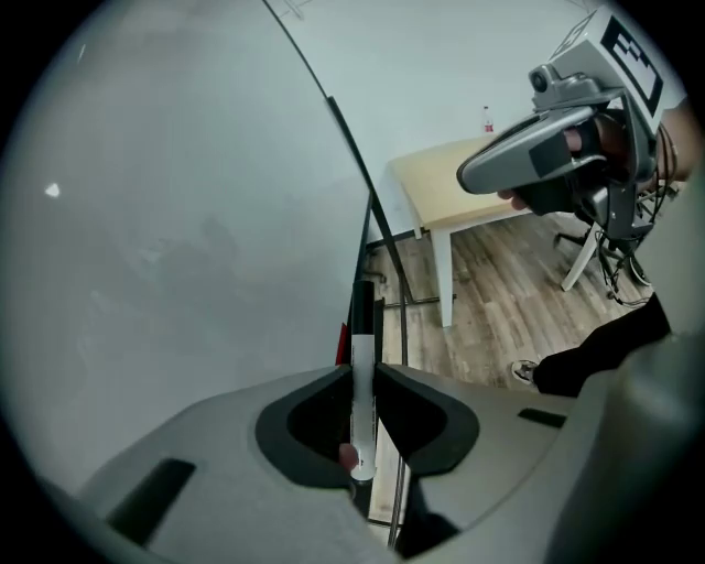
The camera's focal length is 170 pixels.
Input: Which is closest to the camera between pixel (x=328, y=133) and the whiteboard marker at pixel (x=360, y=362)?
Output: the whiteboard marker at pixel (x=360, y=362)
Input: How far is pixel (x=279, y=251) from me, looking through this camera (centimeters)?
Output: 12.7 centimeters
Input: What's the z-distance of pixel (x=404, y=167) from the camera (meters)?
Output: 0.796 meters
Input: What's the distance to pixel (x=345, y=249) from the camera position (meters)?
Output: 0.250 meters
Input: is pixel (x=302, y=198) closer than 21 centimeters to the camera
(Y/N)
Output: Y
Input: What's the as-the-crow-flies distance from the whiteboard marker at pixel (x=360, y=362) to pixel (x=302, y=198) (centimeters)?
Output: 17.0 centimeters
